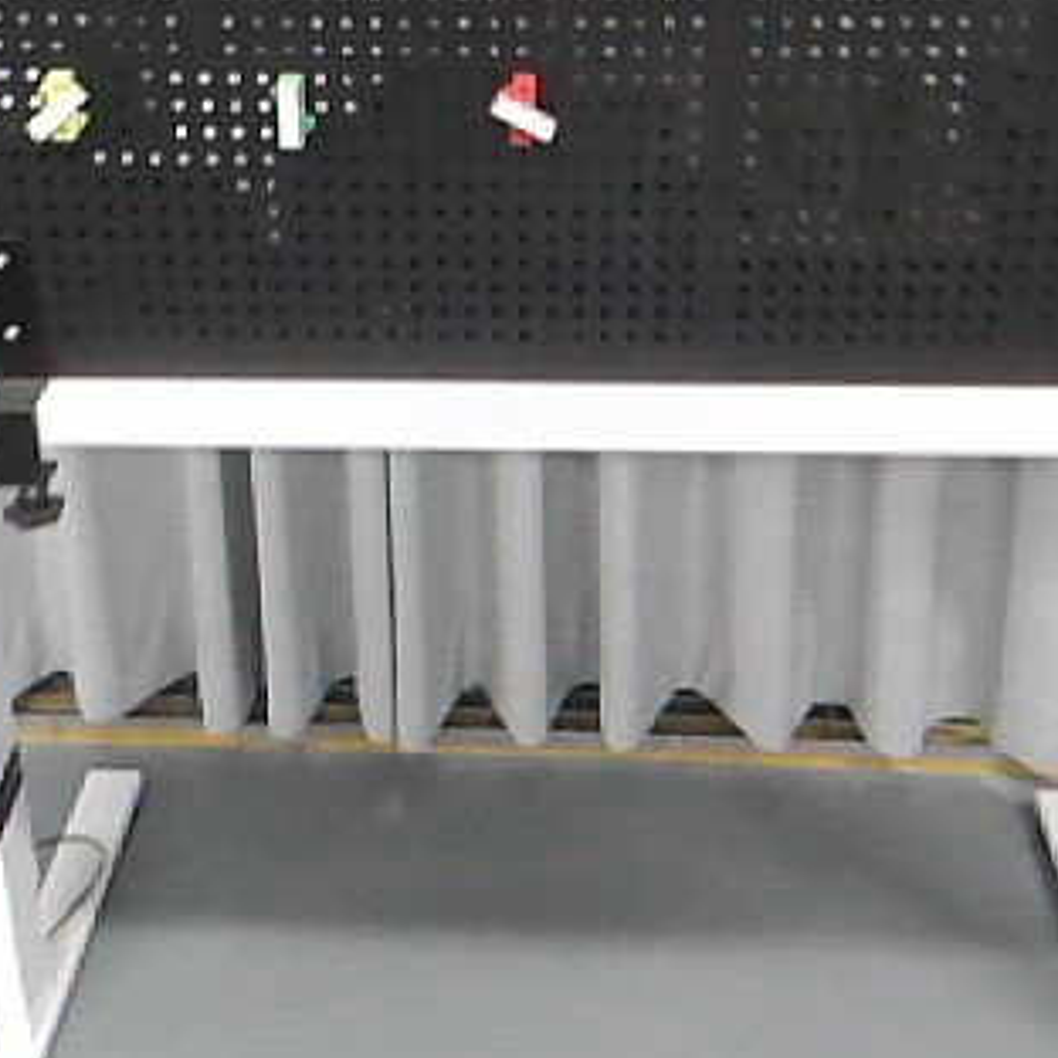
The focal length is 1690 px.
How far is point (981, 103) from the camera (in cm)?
94.1
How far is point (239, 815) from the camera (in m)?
1.93
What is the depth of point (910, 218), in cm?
95.8
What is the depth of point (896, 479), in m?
1.79
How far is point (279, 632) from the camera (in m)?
1.93
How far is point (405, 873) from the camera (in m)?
1.83
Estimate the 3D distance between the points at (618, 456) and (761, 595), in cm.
22.7
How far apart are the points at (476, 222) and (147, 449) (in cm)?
104.5
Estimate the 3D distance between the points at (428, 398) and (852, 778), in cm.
115.5
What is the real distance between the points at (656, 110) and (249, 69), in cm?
22.6
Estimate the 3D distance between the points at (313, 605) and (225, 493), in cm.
18.3
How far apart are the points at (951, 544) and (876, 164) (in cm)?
103.1
